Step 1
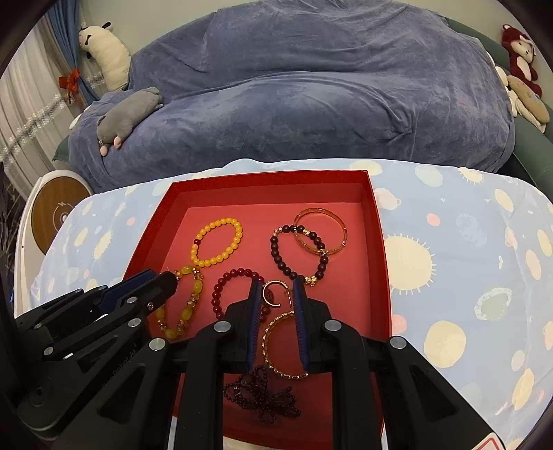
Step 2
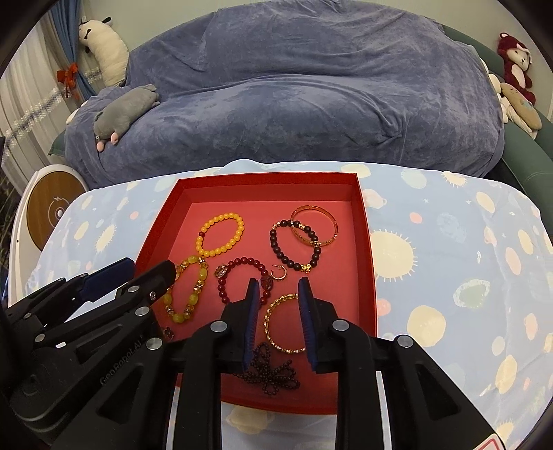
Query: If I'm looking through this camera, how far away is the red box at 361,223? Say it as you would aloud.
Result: Twenty-one centimetres
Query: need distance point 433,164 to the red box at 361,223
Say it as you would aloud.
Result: Seventy-four centimetres
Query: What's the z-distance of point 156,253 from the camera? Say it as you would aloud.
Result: Twenty-three centimetres
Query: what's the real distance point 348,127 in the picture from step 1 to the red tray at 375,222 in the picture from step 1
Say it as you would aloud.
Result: Fifty-six centimetres
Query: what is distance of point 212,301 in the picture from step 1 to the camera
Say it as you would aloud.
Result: Twenty centimetres
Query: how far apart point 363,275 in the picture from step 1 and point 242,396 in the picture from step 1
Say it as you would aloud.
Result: Fifteen centimetres
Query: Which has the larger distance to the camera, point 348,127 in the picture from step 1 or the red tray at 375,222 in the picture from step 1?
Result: Point 348,127 in the picture from step 1
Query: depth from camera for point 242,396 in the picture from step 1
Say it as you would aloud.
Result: Fourteen centimetres
